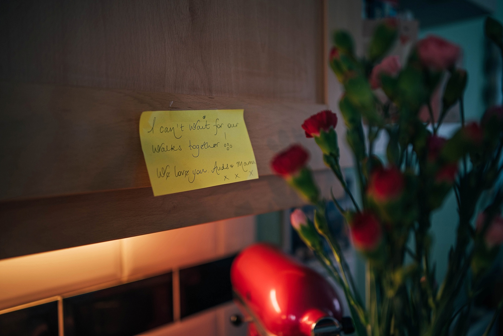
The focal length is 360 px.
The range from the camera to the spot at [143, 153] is 39.7 cm.
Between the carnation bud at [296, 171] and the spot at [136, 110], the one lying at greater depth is the spot at [136, 110].
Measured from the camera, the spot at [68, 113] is 35.2 cm away.
